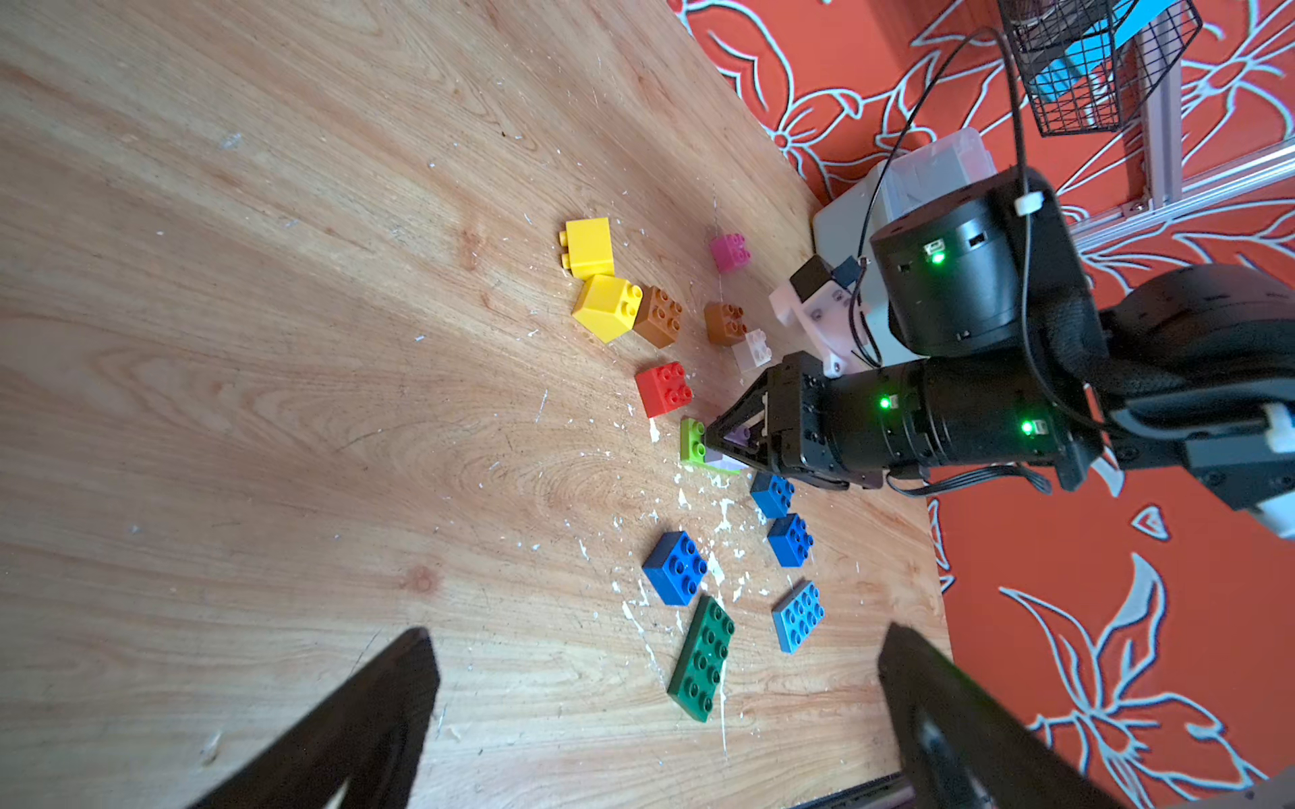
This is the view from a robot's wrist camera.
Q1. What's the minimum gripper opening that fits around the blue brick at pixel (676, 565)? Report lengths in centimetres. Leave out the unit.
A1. 3.9

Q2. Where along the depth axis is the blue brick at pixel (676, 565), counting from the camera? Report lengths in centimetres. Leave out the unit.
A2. 30.2

